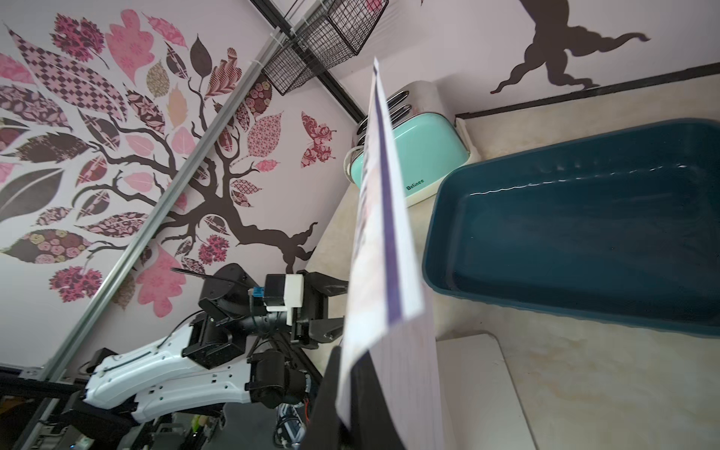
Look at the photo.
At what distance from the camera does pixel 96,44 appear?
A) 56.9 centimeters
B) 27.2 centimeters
A

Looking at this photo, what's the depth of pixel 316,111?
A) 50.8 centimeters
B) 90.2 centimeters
B

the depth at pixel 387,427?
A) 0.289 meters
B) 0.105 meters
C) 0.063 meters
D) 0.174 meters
C

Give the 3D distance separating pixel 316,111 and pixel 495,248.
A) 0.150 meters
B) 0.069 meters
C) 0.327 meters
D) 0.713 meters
D

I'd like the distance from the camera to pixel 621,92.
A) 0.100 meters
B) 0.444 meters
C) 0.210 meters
B

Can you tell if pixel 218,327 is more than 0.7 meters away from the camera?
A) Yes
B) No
B

